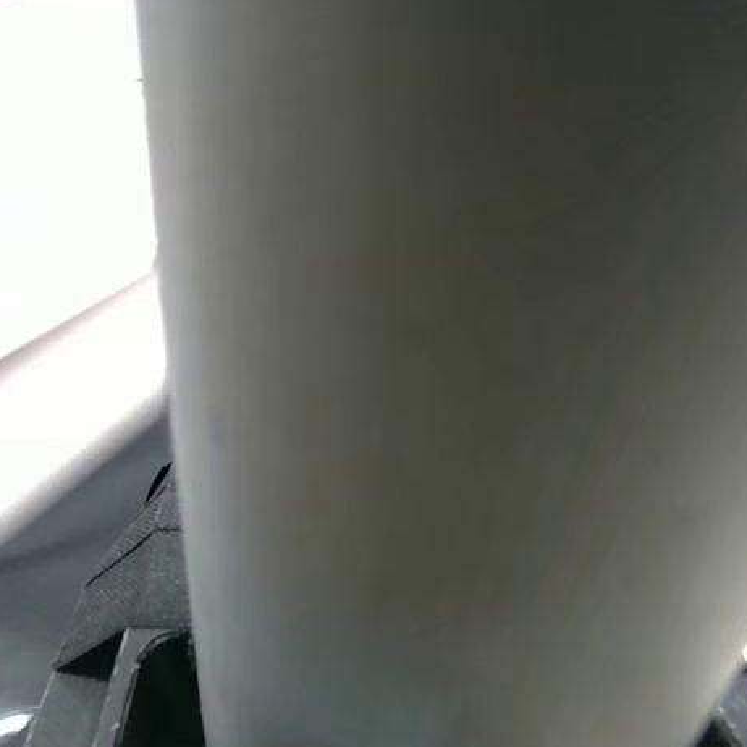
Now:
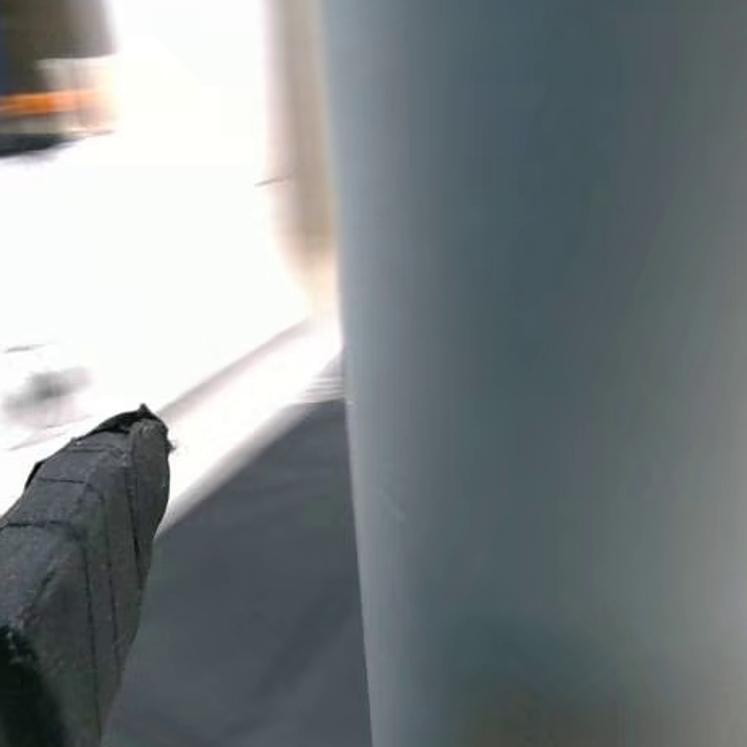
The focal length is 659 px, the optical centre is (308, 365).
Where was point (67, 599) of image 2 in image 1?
on the gripper
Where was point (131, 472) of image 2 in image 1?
on the gripper
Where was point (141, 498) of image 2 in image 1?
on the gripper
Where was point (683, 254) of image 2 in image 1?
out of view
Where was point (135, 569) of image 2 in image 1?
on the gripper
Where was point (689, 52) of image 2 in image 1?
out of view
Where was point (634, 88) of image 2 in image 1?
out of view
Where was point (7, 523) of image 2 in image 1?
on the gripper
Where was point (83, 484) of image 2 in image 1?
on the gripper
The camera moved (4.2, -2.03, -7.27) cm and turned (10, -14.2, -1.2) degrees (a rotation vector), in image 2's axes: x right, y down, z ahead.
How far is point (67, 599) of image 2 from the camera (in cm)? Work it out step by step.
Same point in image 1: it moves with the camera, so can't triangulate
Estimated depth ≈ 6.5 cm
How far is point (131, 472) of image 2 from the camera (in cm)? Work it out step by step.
Same point in image 1: it moves with the camera, so can't triangulate
Estimated depth ≈ 8.5 cm
